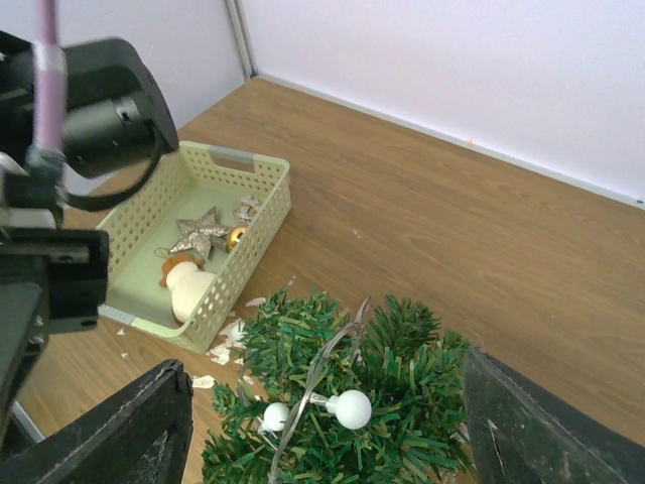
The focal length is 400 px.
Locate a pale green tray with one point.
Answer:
(252,218)

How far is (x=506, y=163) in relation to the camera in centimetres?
64.4

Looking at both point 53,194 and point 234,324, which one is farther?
point 234,324

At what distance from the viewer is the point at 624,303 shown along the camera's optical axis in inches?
18.73

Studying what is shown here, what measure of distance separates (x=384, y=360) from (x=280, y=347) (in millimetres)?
57

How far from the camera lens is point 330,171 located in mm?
675

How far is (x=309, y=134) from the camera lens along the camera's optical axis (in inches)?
29.33

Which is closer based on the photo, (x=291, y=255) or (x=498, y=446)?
(x=498, y=446)

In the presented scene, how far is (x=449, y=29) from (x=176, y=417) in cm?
65.7

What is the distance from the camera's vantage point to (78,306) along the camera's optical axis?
21.9 cm

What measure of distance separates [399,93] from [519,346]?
0.491 m

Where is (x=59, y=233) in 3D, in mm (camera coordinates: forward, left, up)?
(194, 131, 5)

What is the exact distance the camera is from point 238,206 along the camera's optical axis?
0.635m

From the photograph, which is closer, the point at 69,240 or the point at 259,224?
the point at 69,240

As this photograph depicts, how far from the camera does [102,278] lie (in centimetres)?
21.6

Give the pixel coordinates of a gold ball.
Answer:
(236,238)

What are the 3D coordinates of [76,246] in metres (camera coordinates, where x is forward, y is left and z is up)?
(0.199, 0.126, -0.002)

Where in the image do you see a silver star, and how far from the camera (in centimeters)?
(198,234), 59.1 centimeters

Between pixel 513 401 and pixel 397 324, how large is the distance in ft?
0.753

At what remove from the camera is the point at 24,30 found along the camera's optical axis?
1.885ft
